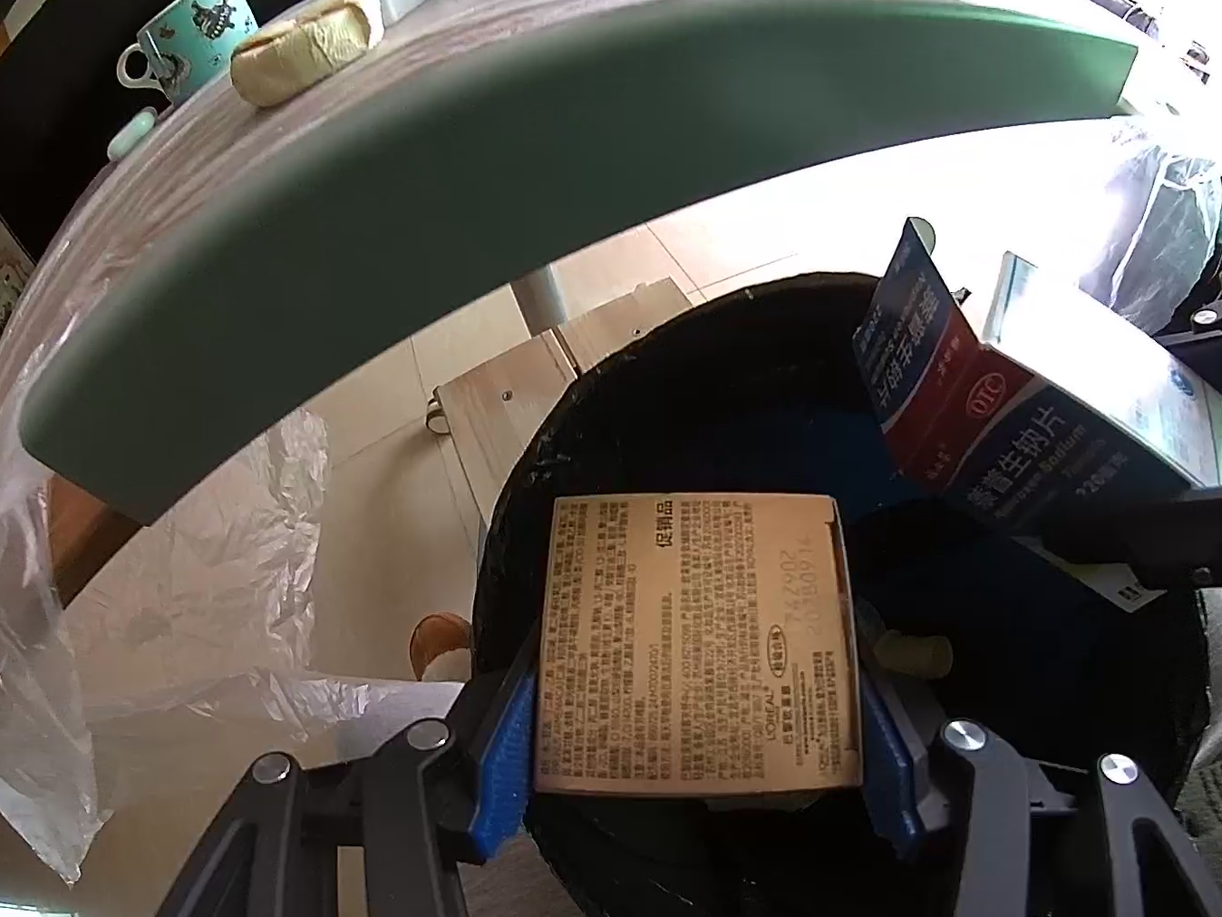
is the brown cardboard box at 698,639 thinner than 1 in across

No

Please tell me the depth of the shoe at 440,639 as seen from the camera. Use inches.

It's 25.3 in away.

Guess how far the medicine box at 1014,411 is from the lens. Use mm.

That's 92 mm.

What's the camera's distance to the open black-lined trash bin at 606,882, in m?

Maybe 0.119 m.

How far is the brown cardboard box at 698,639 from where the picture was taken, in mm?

89 mm, roughly.

